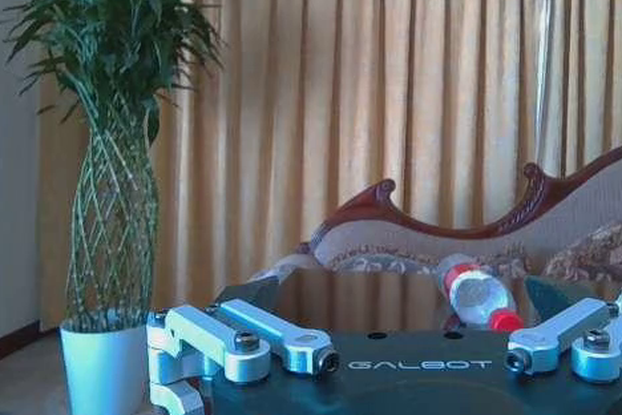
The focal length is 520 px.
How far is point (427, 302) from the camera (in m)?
0.71
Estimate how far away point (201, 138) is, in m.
2.62
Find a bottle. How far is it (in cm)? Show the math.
Position in the image: (483, 301)
Endpoints: (459, 317), (496, 279)
Apparent span = √((496 - 459)² + (317 - 279)²) = 53 px
Real span ≈ 6.5 cm
Depth = focal length × real span / apparent span = 520 × 6.5 / 53 = 63.8 cm
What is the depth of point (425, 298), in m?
0.72
